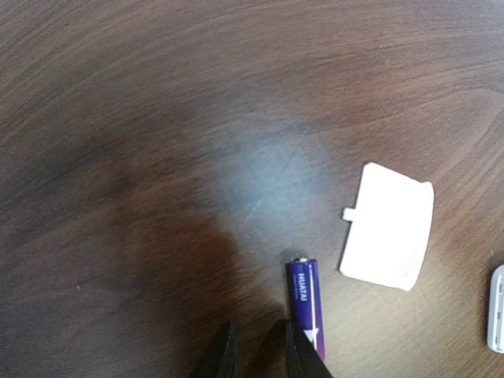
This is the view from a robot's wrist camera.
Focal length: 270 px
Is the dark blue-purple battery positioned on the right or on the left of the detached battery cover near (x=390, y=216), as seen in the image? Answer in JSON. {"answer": "left"}
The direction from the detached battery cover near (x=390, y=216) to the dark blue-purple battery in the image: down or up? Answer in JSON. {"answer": "down"}
